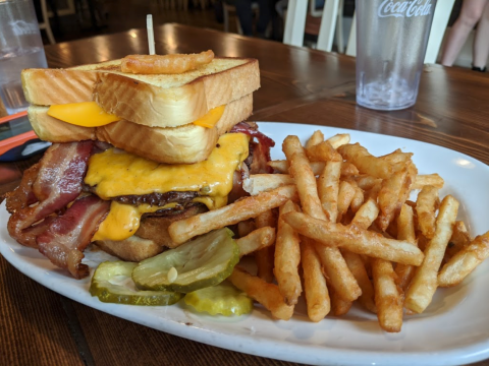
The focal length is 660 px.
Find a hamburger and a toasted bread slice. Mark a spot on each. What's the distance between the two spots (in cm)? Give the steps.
Hamburger: pixel (132, 153), depth ≈ 39.2 cm
Toasted bread slice: pixel (147, 88), depth ≈ 36.2 cm
Gap in the image plane ≈ 3.6 cm
Depth gap = 39.2 - 36.2 = 3.0 cm
Total distance = √(gap in the image plane² + depth gap²) = √(3.6² + 3.0²) = 4.7 cm
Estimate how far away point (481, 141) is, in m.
0.47
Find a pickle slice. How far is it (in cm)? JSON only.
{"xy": [191, 264], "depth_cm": 33.9}
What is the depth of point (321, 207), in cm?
34.3
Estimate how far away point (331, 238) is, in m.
0.32
